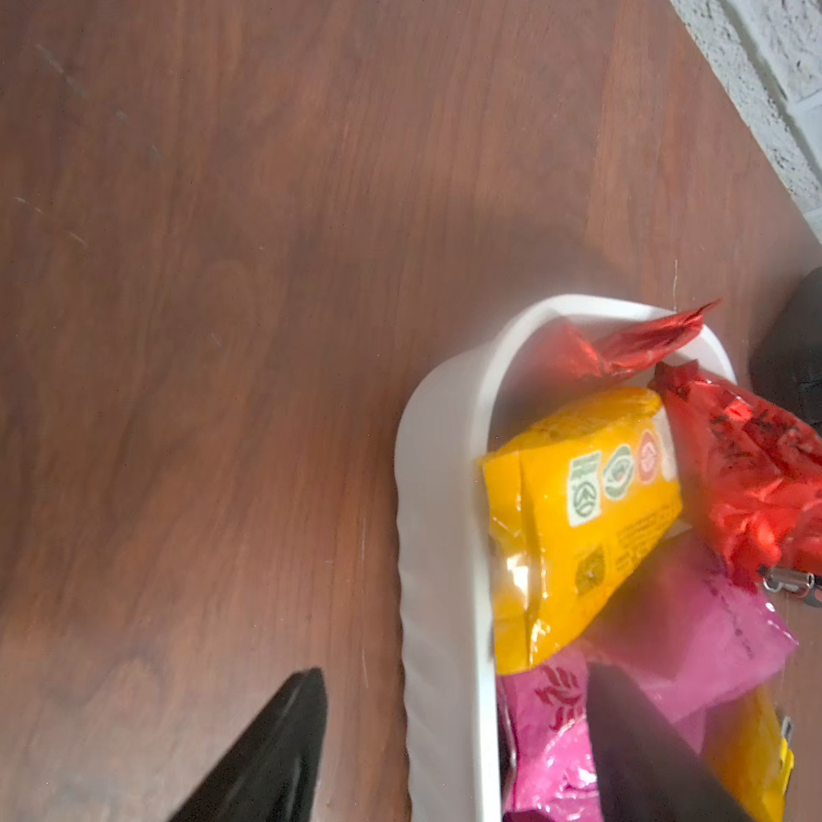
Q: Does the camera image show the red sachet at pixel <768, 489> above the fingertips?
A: Yes.
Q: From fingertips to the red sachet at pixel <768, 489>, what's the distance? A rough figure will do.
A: 5 inches.
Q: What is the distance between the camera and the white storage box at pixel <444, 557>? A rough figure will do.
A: 5 inches.
